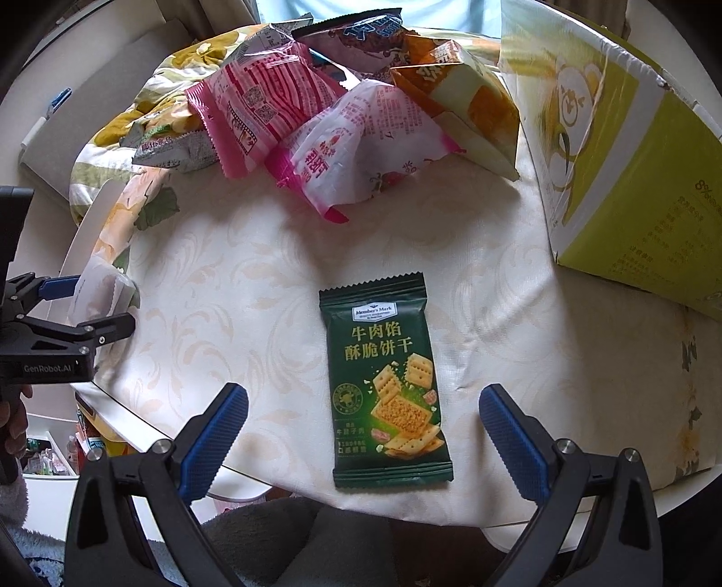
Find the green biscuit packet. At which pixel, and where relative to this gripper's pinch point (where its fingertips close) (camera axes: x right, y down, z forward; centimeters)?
(386, 388), offset (0.9, -0.2, -1.4)

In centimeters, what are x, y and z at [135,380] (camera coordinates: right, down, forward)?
(-15.5, 4.9, 13.8)

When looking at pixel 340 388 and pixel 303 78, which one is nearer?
pixel 340 388

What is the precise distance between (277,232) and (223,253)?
3.9 cm

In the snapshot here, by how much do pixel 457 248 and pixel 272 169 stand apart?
0.134m

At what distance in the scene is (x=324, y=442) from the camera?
11.6 cm

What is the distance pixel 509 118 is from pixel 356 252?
0.129 metres

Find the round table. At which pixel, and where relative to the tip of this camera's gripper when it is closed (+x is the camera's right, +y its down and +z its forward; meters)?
[280, 280], offset (-0.047, -0.052, 0.020)

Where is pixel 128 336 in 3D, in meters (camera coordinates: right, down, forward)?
(-0.173, 0.021, 0.150)

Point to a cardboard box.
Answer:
(631, 180)

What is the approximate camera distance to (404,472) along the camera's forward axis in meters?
0.101

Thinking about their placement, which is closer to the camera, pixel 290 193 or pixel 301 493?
pixel 301 493

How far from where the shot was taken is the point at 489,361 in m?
0.120

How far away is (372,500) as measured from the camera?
0.103 meters

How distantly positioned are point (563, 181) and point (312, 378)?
0.552 feet

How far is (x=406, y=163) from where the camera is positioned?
0.455 ft

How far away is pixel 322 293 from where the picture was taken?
5.55 inches

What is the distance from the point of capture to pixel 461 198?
15.3cm

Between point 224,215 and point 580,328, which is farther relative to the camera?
point 224,215

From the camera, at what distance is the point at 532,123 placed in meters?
0.144
